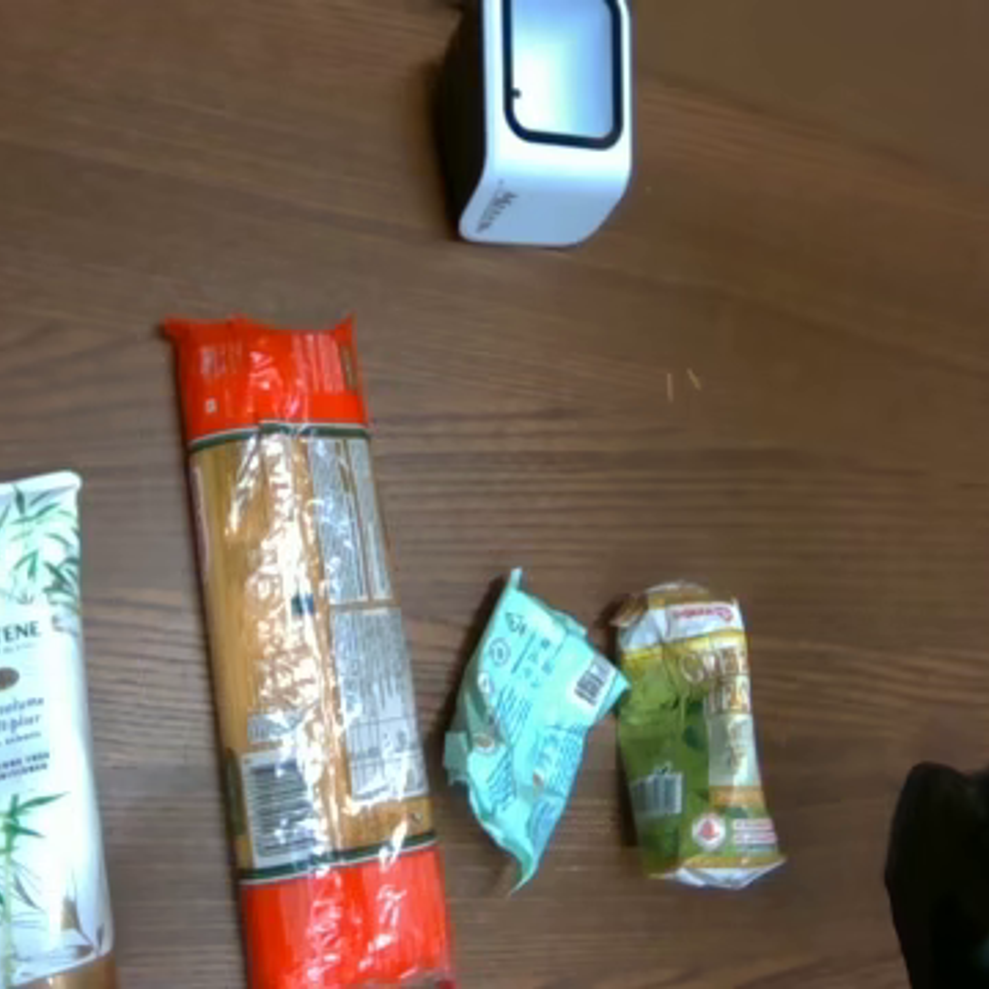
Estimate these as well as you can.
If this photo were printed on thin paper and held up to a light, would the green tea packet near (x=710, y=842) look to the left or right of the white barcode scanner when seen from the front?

right

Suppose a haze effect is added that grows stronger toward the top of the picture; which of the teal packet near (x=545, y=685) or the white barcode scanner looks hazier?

the white barcode scanner

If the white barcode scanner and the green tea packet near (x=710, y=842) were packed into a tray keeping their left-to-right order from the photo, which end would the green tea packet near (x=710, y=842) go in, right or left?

right

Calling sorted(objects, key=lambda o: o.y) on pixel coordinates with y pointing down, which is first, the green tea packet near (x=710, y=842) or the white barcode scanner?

the white barcode scanner

